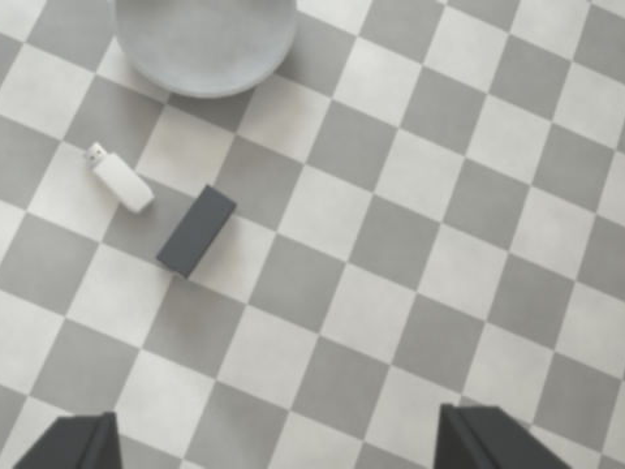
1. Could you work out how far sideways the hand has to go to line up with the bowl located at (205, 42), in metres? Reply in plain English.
With respect to the gripper tips, the lateral displacement of the bowl located at (205, 42) is 0.031 metres to the left.
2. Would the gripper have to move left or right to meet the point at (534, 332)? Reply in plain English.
In the photo, the point at (534, 332) is found to the right of the gripper.
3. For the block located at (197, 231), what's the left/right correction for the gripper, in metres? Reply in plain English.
The left/right gap between the gripper fingers and the block located at (197, 231) measures 0.033 metres to the left.
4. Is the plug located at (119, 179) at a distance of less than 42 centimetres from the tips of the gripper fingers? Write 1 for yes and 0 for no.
1
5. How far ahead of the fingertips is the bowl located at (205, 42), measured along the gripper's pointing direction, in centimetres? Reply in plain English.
To be level with the bowl located at (205, 42), the gripper must still advance 26.2 centimetres.
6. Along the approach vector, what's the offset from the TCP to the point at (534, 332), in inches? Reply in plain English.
Projected onto the approach axis, the distance from the fingertips to the point at (534, 332) comes to 7.9 inches.
